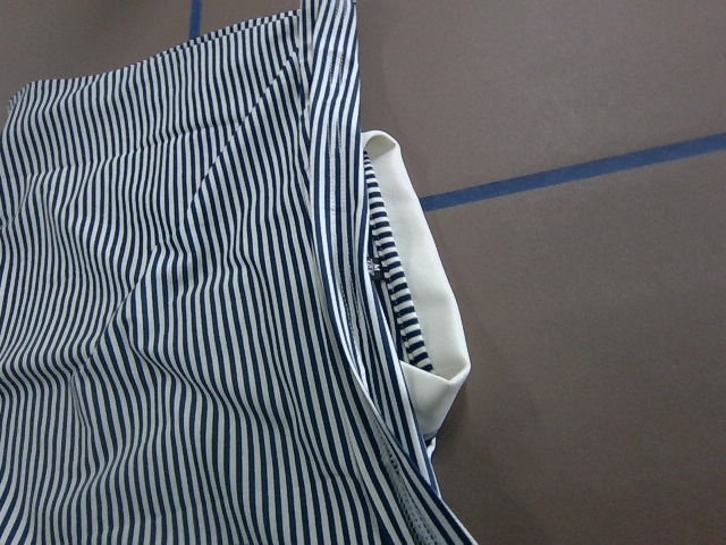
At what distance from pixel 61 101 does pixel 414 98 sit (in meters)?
0.28

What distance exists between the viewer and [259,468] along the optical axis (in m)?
0.27

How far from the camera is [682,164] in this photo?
0.28 meters

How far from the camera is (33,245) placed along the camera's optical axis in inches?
14.95

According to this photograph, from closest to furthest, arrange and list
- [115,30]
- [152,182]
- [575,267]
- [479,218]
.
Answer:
[575,267] → [479,218] → [152,182] → [115,30]

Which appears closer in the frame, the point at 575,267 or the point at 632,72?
the point at 575,267

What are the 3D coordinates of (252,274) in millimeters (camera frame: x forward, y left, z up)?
(314, 67, -2)

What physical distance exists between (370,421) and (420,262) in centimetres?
8.8

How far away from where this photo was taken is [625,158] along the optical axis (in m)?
0.29

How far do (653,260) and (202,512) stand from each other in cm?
26.2

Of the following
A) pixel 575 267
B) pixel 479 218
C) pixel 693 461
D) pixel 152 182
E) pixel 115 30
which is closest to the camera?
pixel 693 461

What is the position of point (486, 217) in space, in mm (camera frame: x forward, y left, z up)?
(297, -69, 30)

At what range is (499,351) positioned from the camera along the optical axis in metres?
0.27

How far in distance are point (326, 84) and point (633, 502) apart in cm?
28.8

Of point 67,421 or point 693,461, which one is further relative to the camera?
point 67,421

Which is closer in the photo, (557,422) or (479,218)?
(557,422)

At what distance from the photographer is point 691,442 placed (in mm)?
230

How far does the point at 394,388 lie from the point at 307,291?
82 mm

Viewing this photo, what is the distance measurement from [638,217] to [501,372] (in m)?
0.11

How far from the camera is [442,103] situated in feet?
1.10

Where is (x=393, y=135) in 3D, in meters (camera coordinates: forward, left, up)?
(0.337, -0.018, 0.087)

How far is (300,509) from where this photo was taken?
10.03 inches

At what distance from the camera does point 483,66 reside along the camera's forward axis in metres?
0.34
